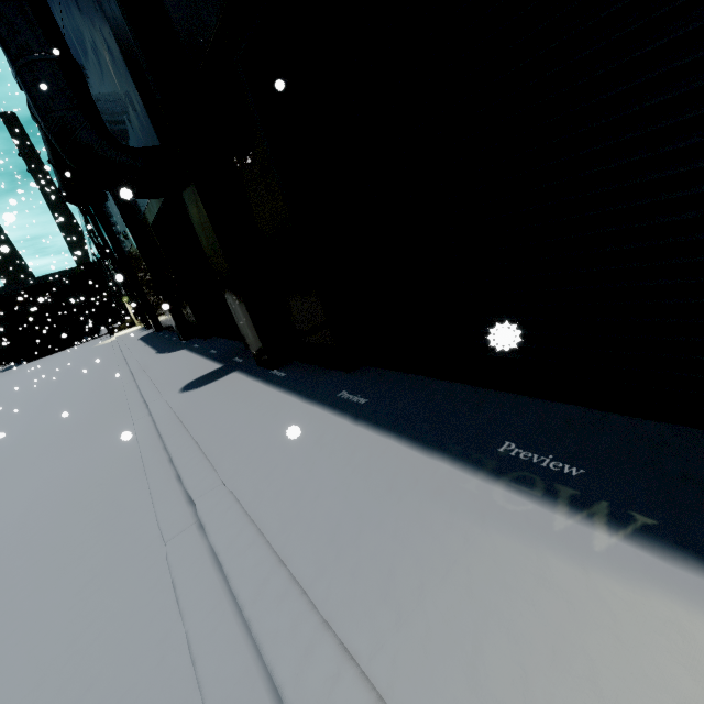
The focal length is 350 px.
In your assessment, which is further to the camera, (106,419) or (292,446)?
(106,419)

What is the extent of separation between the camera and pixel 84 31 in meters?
8.84

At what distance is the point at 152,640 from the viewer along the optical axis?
8.77 feet

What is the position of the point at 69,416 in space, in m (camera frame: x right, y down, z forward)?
(-8.25, 1.88, 10.30)

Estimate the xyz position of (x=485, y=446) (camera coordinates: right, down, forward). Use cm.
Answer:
(118, 83, 311)

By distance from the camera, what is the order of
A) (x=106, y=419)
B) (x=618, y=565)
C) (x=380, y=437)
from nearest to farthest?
(x=618, y=565) < (x=380, y=437) < (x=106, y=419)

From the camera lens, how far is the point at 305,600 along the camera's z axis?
2.26 m

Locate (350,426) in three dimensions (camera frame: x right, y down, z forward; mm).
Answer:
(-20, 880, 4172)

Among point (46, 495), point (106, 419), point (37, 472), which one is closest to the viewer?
point (46, 495)

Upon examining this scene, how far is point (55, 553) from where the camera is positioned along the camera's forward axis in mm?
4113

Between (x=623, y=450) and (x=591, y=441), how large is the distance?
211 mm

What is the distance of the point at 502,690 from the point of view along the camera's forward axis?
1.59 meters

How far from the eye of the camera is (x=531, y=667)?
163 cm

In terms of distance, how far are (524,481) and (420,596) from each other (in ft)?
3.73

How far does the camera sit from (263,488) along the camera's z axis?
3557mm

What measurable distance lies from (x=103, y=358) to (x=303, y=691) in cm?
2488

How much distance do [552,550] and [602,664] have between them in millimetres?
575

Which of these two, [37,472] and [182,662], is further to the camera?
[37,472]

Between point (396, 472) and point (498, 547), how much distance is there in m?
1.09

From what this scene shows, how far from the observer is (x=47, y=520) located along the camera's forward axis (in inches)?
194

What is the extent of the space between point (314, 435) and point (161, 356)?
11.4 metres

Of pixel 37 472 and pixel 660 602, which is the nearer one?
pixel 660 602

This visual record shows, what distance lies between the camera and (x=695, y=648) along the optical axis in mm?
1514
